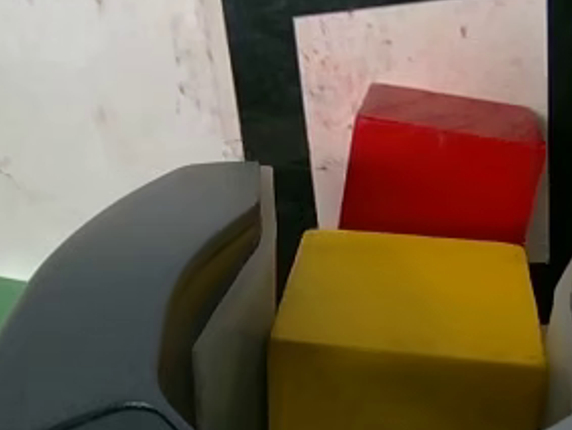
Using depth, how far is pixel (314,124) from pixel (11,394)? Measure in inches. Roughly is fine. Reply in plain English.
They're about 6 inches apart.

What depth does the camera see pixel (395,13) at? Measure in inches. Roughly is fine. Reply in plain English.
Estimated at 8 inches.

How much more remote from the camera is pixel (455,101) than pixel (11,394)? Measure in inches. Roughly is fine. Reply in plain English.
Close to 5 inches.

How far is pixel (314,124) from where the picture was taken? Measure in inches. Roughly is fine. Reply in plain English.
8 inches.

Under 7 inches from the camera, pixel (219,91)?
No.

Has pixel (360,61) got more than 4 inches of space between it and the camera?
Yes.

Work out how far pixel (91,426) is from the camera's viewpoint. Measure in inches. Roughly is fine. Reply in plain English.
Its depth is about 3 inches.

Compute the norm of the vector from pixel (91,426) to pixel (395,13). Measure in inches. Roughly is fine. Reply in plain English.
My estimate is 6 inches.

